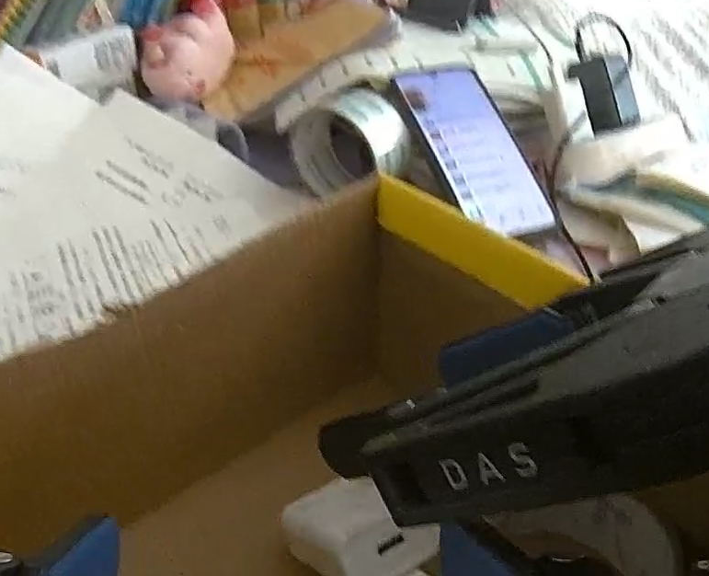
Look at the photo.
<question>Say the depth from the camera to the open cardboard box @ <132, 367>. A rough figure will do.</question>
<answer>Seen from the camera, the open cardboard box @ <132, 367> lies at a depth of 251 millimetres.</answer>
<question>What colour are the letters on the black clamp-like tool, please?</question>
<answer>White</answer>
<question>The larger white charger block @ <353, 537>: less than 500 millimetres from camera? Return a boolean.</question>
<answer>True</answer>
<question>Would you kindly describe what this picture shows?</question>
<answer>A black tool and blue-tipped gripper parts are seen over an open box holding a white block, with papers, a lit phone, a roll of tape and other clutter behind it.</answer>
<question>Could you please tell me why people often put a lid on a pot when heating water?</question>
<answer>A lid keeps the heat in, so the water boils sooner.</answer>
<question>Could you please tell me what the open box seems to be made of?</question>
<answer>Brown cardboard</answer>
